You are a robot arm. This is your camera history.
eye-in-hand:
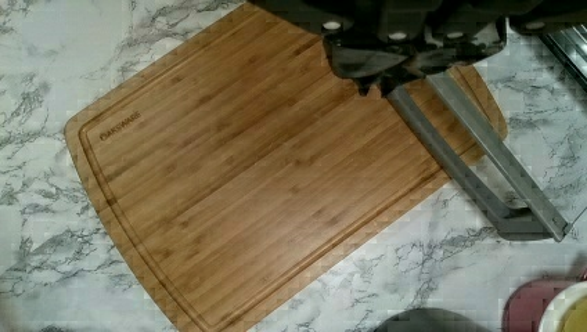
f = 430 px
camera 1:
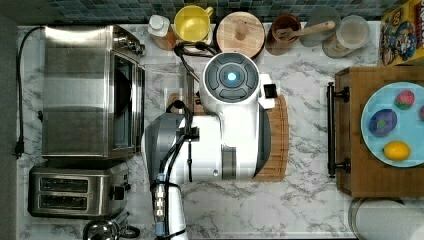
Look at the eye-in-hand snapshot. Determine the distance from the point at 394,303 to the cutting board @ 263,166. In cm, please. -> My estimate is 20.0 centimetres.
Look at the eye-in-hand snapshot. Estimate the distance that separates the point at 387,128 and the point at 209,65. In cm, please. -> Best guess: 21.0 centimetres.
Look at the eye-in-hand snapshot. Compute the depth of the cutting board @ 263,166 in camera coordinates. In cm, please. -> Roughly 45.8 centimetres.
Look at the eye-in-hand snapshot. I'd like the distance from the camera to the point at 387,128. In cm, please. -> Somewhere near 46.2 centimetres.
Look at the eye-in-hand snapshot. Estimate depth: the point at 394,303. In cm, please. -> Depth: 45.1 centimetres.
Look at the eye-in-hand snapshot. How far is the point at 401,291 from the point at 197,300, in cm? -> It's about 21.4 centimetres.
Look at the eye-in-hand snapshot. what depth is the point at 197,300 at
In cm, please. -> The point at 197,300 sits about 43.9 centimetres away.
